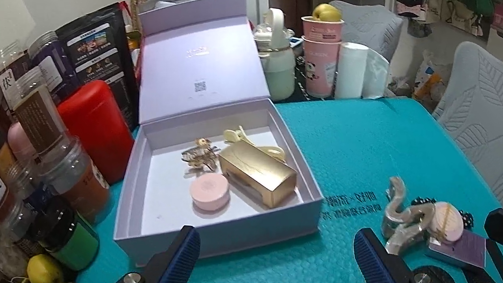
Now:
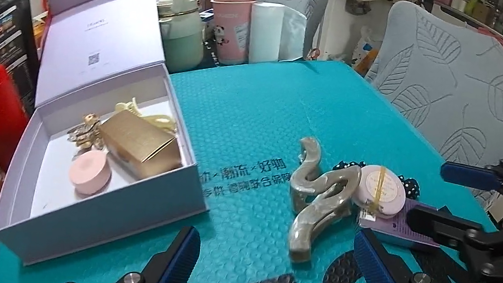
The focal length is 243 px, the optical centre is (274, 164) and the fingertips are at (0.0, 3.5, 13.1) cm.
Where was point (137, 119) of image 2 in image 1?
[255, 149]
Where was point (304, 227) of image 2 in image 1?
[394, 247]
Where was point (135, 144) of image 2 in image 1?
[260, 174]
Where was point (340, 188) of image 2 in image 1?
[417, 219]
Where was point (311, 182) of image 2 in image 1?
[399, 214]
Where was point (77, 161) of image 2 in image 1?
[195, 180]
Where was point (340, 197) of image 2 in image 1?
[419, 226]
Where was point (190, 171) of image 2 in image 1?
[316, 203]
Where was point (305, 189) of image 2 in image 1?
[396, 219]
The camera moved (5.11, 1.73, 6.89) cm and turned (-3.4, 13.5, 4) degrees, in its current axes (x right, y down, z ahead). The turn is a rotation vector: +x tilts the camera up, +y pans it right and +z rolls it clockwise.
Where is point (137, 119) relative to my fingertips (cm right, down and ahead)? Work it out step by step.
Same point in image 1: (255, 149)
Lens distortion: too large to triangulate
Depth ≈ 23.2 cm
Right of the camera ≈ -14.9 cm
Down from the camera ≈ -5.0 cm
Offset = (right, down, depth) − fingertips = (-14.9, -5.0, 23.2) − (0.0, 3.5, 13.1) = (-14.9, -8.5, 10.1) cm
Between the fingers? no
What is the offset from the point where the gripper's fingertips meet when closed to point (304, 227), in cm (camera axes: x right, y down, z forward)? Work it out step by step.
Same point in image 1: (394, 247)
Lens distortion: too large to triangulate
Depth ≈ 17.2 cm
Right of the camera ≈ 2.2 cm
Down from the camera ≈ 4.6 cm
Offset = (right, down, depth) − fingertips = (2.2, 4.6, 17.2) − (0.0, 3.5, 13.1) = (2.2, 1.1, 4.1) cm
Between the fingers? no
